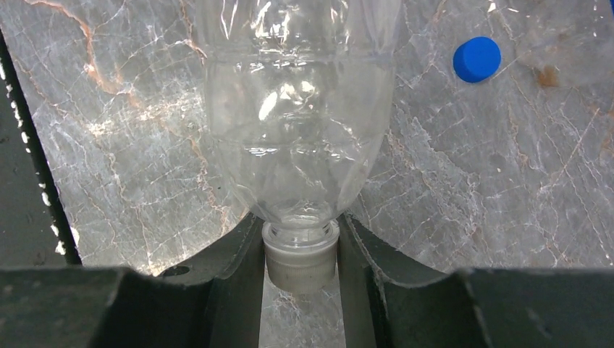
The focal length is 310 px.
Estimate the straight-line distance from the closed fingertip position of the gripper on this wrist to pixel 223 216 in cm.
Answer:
8.4

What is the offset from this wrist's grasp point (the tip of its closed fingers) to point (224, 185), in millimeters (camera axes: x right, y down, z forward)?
(-53, -9, 63)

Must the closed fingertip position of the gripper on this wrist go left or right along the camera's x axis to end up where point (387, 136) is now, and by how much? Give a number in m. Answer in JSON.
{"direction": "right", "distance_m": 0.060}

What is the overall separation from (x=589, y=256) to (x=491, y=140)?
122 mm

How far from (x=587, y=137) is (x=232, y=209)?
10.88 inches

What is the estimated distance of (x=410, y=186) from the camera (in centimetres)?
22.7

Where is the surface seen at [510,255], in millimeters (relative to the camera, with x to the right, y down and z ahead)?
(155, 61, 236)

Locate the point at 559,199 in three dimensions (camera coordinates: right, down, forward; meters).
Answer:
(0.196, 0.019, 0.240)

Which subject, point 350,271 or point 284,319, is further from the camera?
point 284,319

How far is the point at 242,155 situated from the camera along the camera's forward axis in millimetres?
120

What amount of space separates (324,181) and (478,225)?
0.170 meters

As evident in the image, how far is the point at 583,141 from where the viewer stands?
0.242 meters

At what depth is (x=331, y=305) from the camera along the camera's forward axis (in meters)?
0.221

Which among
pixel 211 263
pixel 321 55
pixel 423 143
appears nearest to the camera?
pixel 211 263

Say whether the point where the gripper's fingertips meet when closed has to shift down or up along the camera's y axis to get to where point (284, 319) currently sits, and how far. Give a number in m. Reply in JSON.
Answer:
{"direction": "down", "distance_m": 0.084}

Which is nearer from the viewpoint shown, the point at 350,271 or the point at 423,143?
the point at 350,271

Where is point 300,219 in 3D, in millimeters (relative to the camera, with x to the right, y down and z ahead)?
(-2, 17, 123)

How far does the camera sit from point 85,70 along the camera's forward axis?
0.663ft

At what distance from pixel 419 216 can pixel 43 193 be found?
0.835ft

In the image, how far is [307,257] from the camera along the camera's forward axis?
0.121 m

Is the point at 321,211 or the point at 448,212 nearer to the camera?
the point at 321,211

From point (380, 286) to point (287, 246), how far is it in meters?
0.062

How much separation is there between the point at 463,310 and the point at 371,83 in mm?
96

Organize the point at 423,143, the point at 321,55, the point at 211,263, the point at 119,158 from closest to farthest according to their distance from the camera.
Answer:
the point at 211,263, the point at 321,55, the point at 119,158, the point at 423,143

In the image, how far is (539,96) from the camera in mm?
238

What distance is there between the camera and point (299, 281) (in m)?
0.125

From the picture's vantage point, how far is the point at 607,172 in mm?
244
